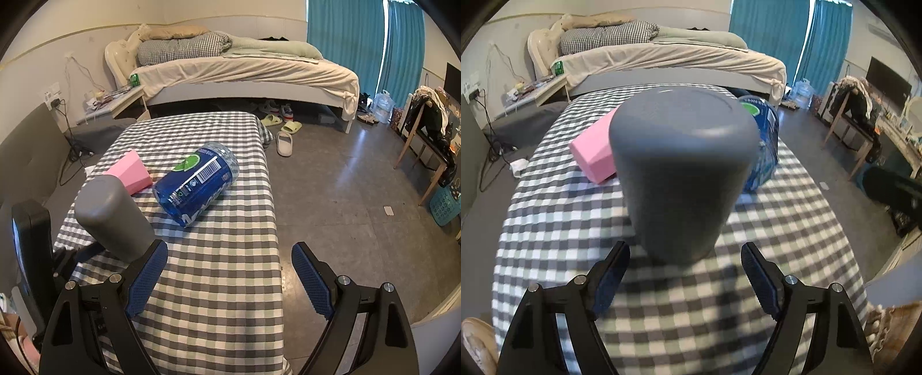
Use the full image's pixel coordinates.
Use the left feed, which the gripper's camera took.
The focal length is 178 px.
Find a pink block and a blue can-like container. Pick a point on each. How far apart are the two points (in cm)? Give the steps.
Pink block: pixel (131, 173), depth ≈ 24.6 cm
Blue can-like container: pixel (199, 184), depth ≈ 20.8 cm
Offset in the image plane ≈ 11.9 cm
Depth offset = 24.6 − 20.8 = 3.8 cm
Straight-line distance = √(offset in the image plane² + depth offset²) = √(11.9² + 3.8²) = 12.5 cm
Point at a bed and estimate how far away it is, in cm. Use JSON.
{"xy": [245, 72], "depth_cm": 111.0}
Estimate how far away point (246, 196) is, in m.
0.263
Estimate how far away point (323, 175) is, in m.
1.015
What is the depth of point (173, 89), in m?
1.209
